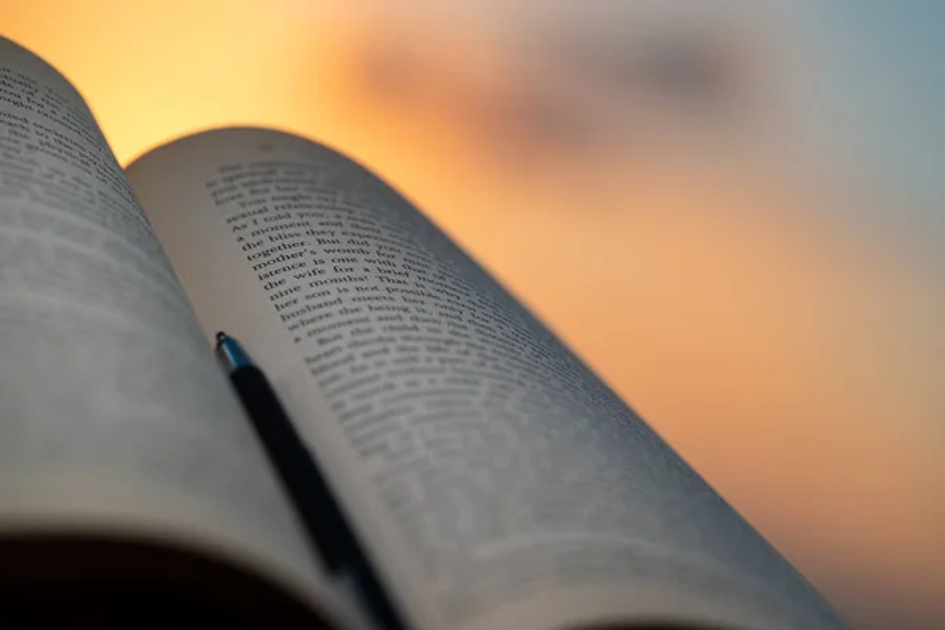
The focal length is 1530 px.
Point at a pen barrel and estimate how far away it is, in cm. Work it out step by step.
Location: (293, 465)
Edges: (243, 366), (345, 563)
Span in the image = √((345 − 243)² + (563 − 366)²) = 222 px
True span ≈ 5.5 cm
Depth = focal length × true span / span in the image = 1530 × 5.5 / 222 = 37.9 cm
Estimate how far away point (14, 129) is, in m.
0.44
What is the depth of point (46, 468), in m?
0.33
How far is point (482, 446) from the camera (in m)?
0.40
